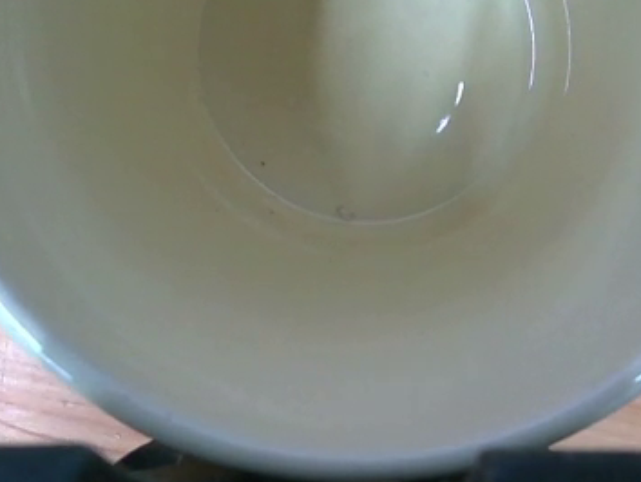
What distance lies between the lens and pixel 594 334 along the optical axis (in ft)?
0.24

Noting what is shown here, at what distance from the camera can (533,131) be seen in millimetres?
136

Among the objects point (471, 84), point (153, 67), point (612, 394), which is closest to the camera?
point (612, 394)

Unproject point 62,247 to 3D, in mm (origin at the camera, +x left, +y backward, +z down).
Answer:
(28, -80, 1)

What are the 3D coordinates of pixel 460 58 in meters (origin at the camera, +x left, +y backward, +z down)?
(-0.030, -0.146, -0.038)

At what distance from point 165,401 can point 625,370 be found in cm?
4.4

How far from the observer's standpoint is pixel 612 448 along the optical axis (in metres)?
0.18

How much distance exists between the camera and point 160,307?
84 millimetres

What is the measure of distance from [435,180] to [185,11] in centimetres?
6.0

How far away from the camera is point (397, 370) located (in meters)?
0.08

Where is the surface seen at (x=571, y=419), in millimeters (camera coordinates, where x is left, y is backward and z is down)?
(-24, -65, 17)

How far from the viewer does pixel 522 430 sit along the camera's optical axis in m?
0.07

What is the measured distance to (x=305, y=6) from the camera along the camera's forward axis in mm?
148

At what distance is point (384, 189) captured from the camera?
0.496 ft

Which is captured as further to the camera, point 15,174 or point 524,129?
point 524,129

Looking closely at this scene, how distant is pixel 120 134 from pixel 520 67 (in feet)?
0.27

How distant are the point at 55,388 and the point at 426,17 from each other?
118 millimetres

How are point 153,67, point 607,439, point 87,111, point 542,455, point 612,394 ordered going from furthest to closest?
point 607,439 → point 153,67 → point 87,111 → point 612,394 → point 542,455

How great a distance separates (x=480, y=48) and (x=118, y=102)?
0.08m

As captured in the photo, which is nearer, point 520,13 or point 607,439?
point 520,13

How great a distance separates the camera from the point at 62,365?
0.07m

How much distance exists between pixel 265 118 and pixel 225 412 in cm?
9.1

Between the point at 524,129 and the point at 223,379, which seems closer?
the point at 223,379
